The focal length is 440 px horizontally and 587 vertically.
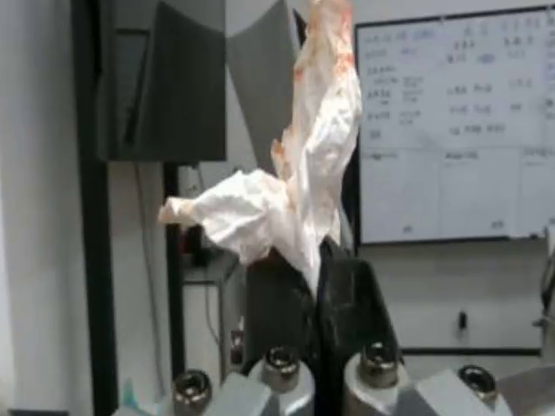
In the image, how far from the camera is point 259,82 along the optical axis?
5.870 feet

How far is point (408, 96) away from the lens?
2.713 meters

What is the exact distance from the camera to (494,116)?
2.709 m

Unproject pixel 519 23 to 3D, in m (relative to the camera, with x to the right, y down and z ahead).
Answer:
(1.385, -0.790, 2.661)

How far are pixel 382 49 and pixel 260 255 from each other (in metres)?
2.711

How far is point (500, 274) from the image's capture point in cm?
290.5

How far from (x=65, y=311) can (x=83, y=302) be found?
64 millimetres

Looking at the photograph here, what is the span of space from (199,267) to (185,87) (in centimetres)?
101.8

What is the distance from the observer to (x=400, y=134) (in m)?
2.730

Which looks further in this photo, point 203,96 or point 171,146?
point 203,96

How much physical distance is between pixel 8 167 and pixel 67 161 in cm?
16.5

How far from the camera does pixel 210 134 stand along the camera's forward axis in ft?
4.486

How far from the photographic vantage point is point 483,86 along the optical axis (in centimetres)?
270.0

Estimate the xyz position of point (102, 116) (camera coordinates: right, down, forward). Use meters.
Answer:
(-0.253, -0.099, 0.642)

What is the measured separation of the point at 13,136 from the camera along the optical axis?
2.450ft

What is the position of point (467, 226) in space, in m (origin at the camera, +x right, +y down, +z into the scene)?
(1.133, 0.087, 2.720)

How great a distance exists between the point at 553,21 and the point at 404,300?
148.7 centimetres

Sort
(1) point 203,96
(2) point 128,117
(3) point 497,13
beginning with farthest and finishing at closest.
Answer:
(3) point 497,13 > (1) point 203,96 > (2) point 128,117

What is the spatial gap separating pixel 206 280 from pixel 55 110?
3.569ft

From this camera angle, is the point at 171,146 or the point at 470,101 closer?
the point at 171,146

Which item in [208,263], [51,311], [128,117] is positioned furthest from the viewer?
[208,263]

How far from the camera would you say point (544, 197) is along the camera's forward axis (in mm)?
2744
